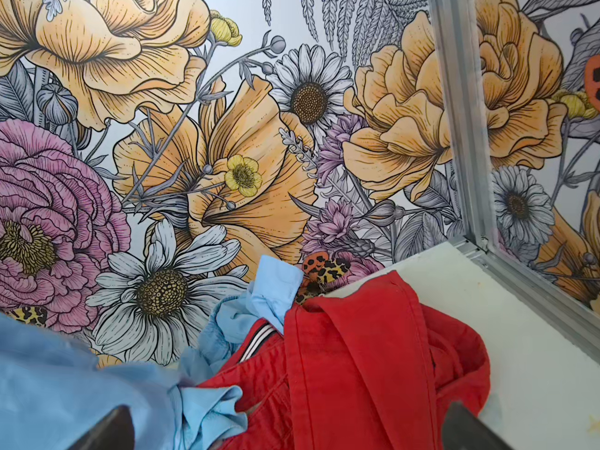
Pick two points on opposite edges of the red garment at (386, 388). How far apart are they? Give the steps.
Physical size ≈ 24.2 cm
Opposite edges: (242, 388), (489, 388)
Apparent size = 489 - 242 = 247 px
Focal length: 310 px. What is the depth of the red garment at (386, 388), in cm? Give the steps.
Distance from the camera = focal length × physical size / apparent size = 310 × 24.2 / 247 = 30.4 cm
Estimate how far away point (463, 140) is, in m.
0.491
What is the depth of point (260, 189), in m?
0.512
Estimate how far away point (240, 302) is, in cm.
48.8
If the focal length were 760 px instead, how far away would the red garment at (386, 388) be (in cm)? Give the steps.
Distance from the camera = focal length × physical size / apparent size = 760 × 24.2 / 247 = 74.5 cm
